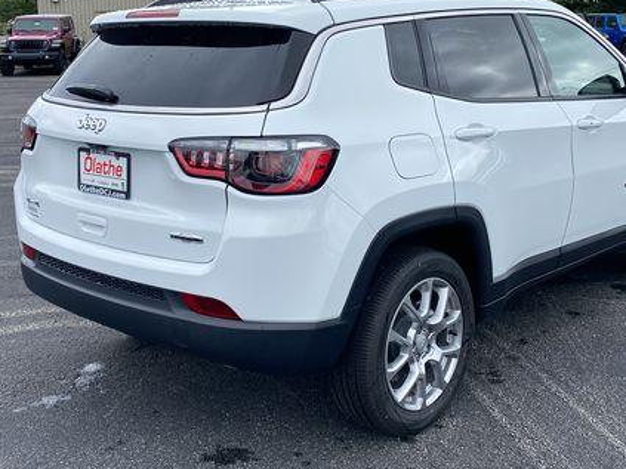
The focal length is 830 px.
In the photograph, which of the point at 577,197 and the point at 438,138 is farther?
the point at 577,197

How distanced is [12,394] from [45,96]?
1389mm

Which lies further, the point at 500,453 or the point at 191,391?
the point at 191,391

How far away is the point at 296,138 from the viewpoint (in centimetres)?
288

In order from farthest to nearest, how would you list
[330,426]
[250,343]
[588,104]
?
[588,104] > [330,426] > [250,343]

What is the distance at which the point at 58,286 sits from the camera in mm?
3477

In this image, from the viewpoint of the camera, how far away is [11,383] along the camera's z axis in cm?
400

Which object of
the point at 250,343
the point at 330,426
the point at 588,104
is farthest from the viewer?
the point at 588,104

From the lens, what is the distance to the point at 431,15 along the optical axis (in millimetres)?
3569

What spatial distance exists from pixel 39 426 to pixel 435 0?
255cm

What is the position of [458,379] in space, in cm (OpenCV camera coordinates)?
(64, 64, 366)

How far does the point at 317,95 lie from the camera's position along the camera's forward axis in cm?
298

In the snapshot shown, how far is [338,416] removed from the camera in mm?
3645

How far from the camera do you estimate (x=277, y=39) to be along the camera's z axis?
3.10 m

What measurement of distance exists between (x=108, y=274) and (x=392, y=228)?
112 cm

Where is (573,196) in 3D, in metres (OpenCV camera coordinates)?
(1.31, -0.19, 4.14)

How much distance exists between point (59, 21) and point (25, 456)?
85.6ft

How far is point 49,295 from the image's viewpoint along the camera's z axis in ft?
11.7

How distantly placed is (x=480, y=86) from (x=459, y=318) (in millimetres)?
1040

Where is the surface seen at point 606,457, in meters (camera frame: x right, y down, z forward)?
(1.16, 0.89, 3.26)

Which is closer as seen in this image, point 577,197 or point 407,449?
point 407,449

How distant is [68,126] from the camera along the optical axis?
3364mm

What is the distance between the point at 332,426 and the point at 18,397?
1480mm
